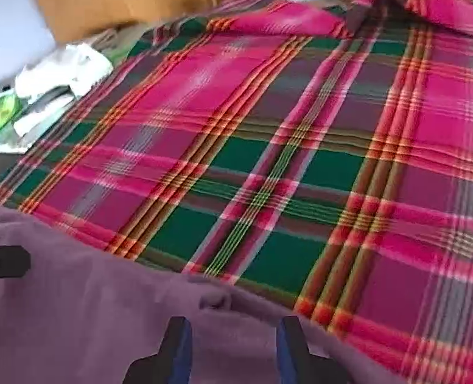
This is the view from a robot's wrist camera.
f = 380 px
Operator: The plaid cover at column 392, row 188 is how far from the camera?
Robot: 22.5 cm.
Operator: Estimate the camera's range to the surface at column 350, row 147.
Robot: 26.2 cm.
Operator: Looking at this photo, what's the depth of the surface at column 371, row 90?
Robot: 30.5 cm.
Operator: Which one is deeper in the image, the surface at column 300, row 203 or the surface at column 90, row 18?
Robot: The surface at column 90, row 18.
Operator: Is the gap between the camera and the surface at column 34, row 35 smaller than 90 cm? Write 1 for yes and 0 for no.
Robot: 0
Operator: How much further from the lens than the surface at column 258, row 195 is the surface at column 117, row 146?
Robot: 9.2 cm.
